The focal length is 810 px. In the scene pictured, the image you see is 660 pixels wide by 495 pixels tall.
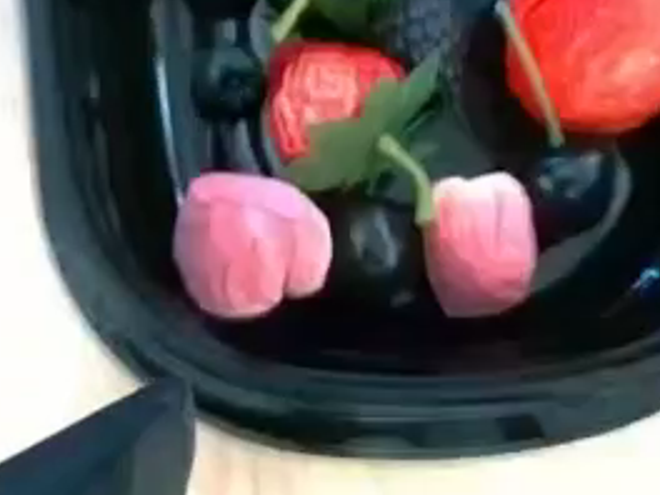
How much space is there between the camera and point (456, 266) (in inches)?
6.78

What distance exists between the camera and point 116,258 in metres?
0.15

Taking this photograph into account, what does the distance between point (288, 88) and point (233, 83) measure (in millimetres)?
23

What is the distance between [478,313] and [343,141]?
49mm

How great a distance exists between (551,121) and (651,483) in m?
0.10

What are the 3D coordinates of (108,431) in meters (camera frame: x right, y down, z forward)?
(-0.023, 0.020, 0.086)

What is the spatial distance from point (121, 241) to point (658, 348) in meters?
0.11

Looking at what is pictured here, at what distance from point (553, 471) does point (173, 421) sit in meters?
0.13

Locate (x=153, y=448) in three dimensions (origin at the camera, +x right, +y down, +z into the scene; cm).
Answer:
(-1.9, 2.2, 9.0)

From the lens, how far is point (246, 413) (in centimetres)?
14.8

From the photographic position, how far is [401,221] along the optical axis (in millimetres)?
173

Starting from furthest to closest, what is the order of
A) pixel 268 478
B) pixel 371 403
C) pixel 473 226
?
pixel 268 478, pixel 473 226, pixel 371 403

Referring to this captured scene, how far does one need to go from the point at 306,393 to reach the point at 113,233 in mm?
46

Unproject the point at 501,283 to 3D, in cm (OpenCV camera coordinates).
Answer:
(3.7, 0.8, 17.3)

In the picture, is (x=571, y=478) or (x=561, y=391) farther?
(x=571, y=478)

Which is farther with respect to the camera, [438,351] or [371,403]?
[438,351]

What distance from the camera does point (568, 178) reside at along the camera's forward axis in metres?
0.19

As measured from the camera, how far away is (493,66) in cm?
19.7

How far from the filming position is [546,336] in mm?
183

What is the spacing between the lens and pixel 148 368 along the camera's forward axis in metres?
0.15

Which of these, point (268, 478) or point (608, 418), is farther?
point (268, 478)

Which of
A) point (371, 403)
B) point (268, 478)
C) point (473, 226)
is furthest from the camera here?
point (268, 478)

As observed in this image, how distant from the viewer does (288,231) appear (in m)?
0.16
